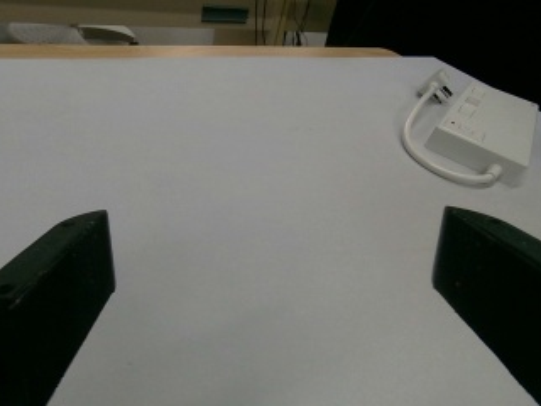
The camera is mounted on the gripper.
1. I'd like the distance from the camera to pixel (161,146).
About 0.286 m.
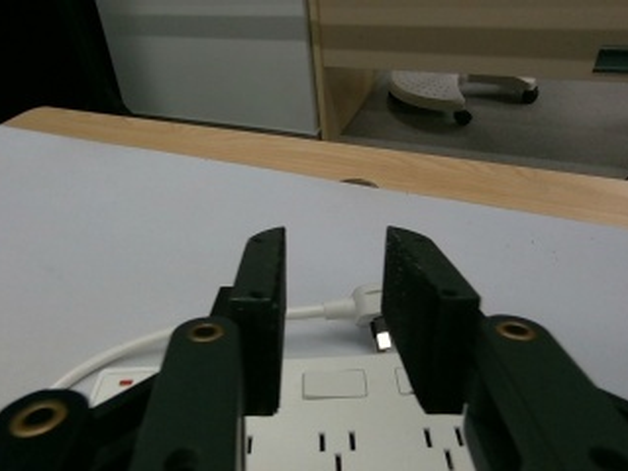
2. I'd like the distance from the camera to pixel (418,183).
About 0.394 m.
